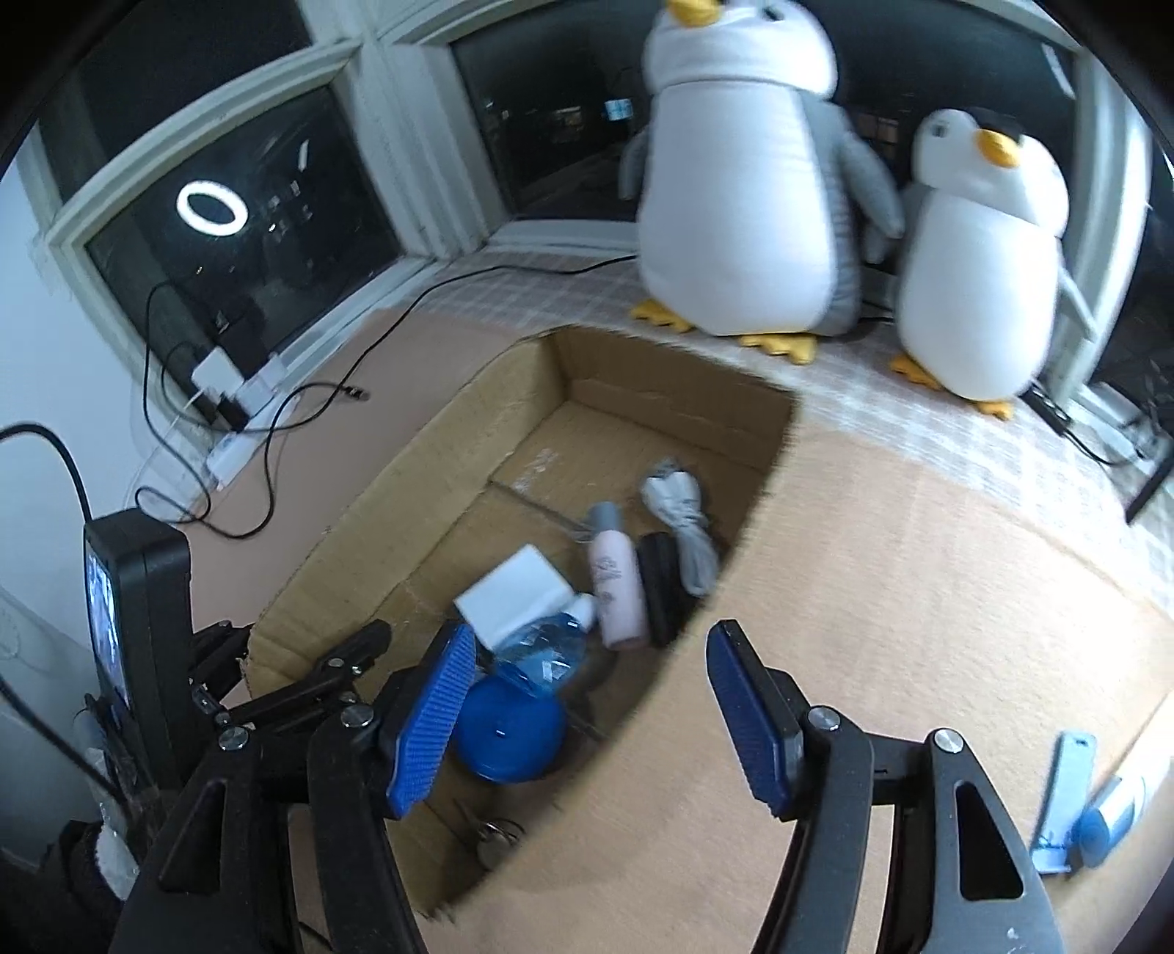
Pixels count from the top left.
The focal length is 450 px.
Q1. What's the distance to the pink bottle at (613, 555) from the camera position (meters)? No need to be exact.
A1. I'd say 0.20 meters.

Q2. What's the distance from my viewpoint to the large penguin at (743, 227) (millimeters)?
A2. About 231 millimeters from the camera.

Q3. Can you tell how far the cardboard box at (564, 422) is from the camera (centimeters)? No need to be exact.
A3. Roughly 28 centimeters.

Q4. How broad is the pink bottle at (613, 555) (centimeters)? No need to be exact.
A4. Around 2 centimeters, I'd say.

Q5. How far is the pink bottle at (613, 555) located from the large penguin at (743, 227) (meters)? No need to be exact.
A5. I get 0.22 meters.

